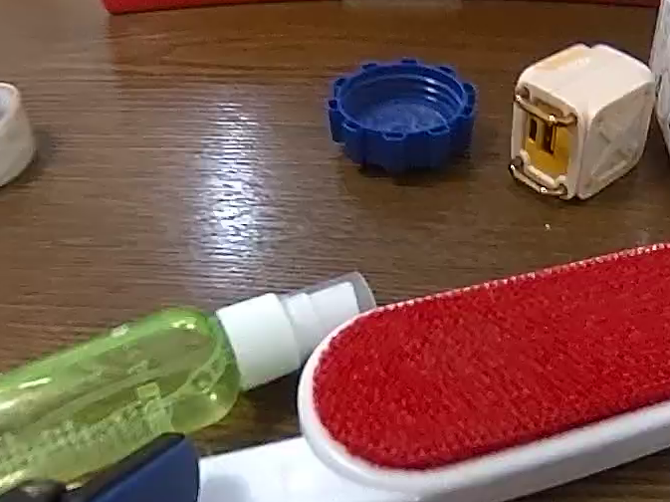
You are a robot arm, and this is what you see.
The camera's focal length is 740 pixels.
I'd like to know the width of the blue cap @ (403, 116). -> 5.2 centimetres wide.
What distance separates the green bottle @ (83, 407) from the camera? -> 16.3 centimetres, roughly.
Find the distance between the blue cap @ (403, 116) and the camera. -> Its depth is about 26.8 centimetres.
